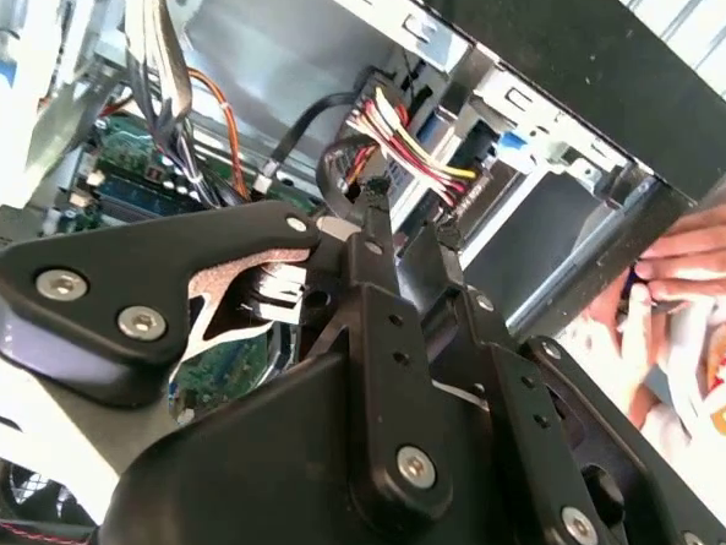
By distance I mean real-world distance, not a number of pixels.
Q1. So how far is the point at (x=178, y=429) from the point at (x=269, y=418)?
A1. 1.2 centimetres

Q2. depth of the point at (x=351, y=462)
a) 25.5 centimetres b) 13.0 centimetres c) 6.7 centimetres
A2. c) 6.7 centimetres

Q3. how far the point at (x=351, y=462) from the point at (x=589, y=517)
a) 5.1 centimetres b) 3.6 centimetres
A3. b) 3.6 centimetres

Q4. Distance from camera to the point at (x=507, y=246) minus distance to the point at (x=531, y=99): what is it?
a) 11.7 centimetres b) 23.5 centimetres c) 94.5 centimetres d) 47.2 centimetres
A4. a) 11.7 centimetres

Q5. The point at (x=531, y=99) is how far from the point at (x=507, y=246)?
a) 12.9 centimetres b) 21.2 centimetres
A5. a) 12.9 centimetres

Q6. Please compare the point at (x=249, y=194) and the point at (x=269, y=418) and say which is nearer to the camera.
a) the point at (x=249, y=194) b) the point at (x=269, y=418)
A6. b) the point at (x=269, y=418)

